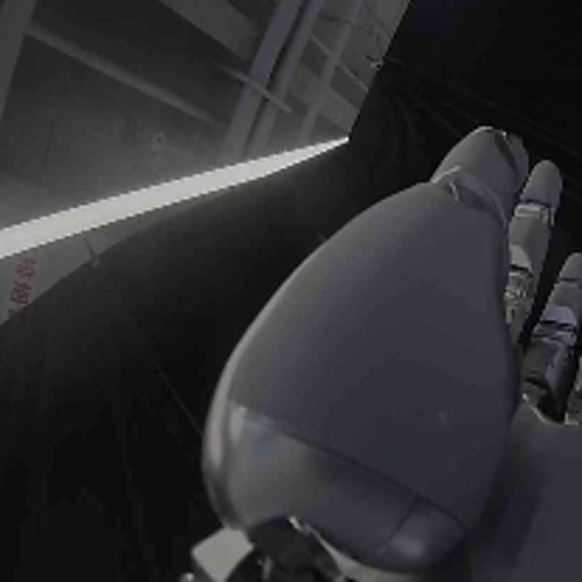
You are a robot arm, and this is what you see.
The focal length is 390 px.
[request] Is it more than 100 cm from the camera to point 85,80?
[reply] Yep.
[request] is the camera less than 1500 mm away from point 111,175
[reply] Nope.
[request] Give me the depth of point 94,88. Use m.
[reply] It's about 2.019 m away.
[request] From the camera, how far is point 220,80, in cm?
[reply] It's about 240.6 cm away.
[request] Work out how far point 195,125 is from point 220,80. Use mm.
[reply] ~286 mm
